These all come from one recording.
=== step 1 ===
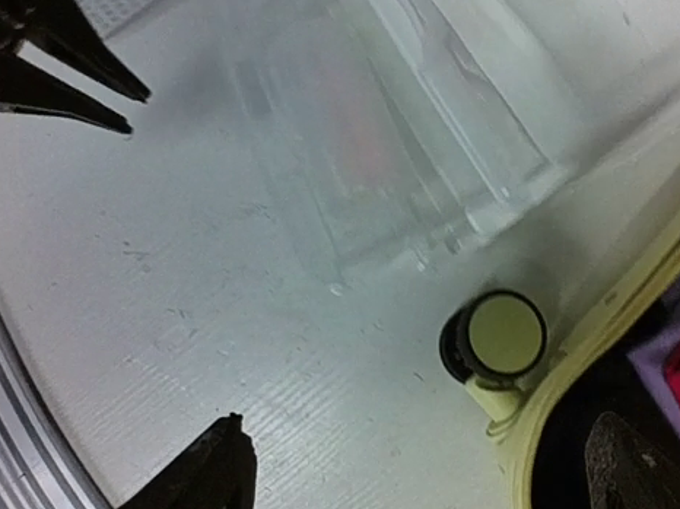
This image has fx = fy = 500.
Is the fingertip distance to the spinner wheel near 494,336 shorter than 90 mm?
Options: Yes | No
No
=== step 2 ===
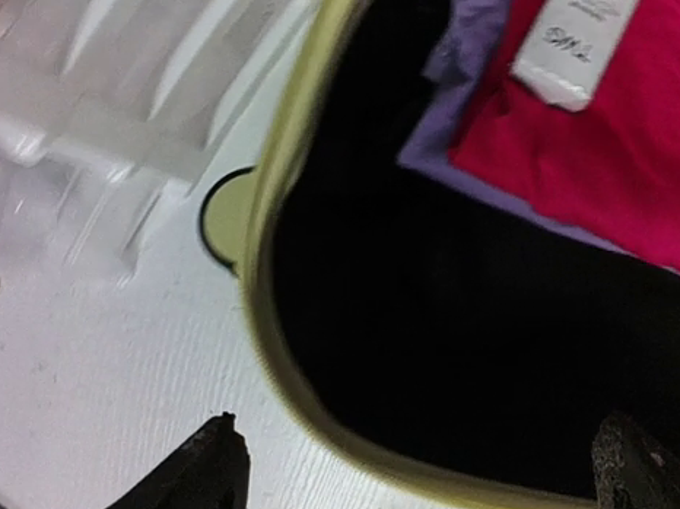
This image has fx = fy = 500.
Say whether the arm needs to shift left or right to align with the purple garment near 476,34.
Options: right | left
right
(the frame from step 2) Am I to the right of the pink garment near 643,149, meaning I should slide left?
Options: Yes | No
No
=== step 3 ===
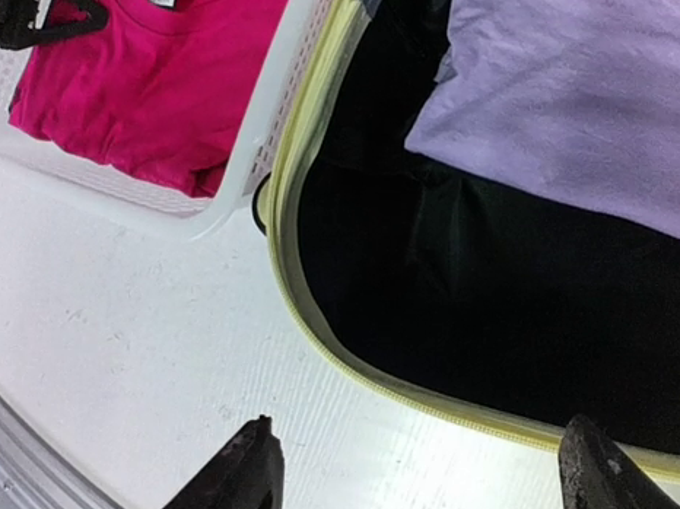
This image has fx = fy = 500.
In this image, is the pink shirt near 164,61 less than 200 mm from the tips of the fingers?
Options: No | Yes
No
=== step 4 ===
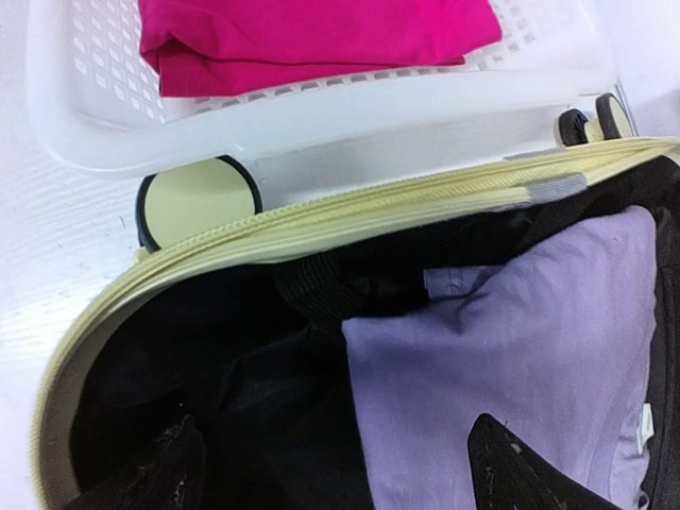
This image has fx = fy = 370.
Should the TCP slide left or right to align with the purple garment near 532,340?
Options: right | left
right
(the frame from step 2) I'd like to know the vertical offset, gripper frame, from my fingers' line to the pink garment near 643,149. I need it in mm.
Up: 17 mm
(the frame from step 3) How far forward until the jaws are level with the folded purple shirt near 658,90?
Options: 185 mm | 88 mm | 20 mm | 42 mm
185 mm
